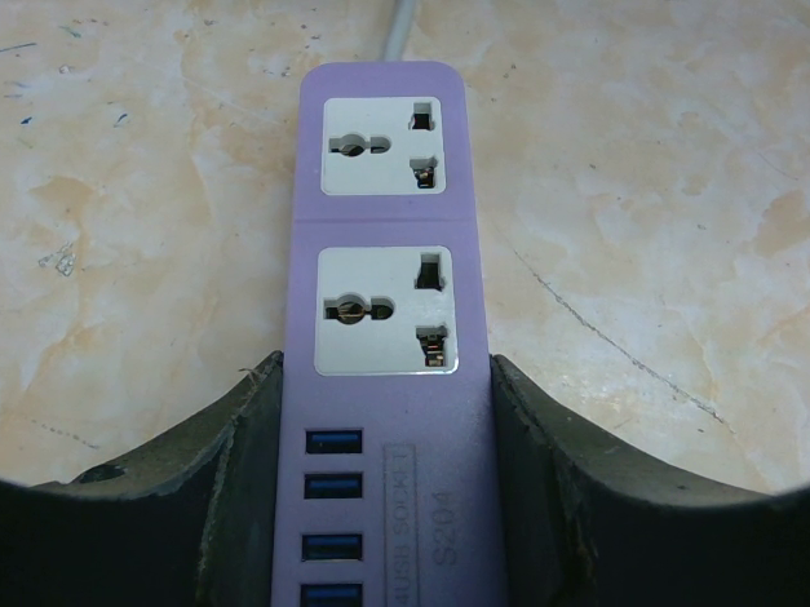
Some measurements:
* **distance from fingertips to the purple socket strip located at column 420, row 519:** 1.7 inches
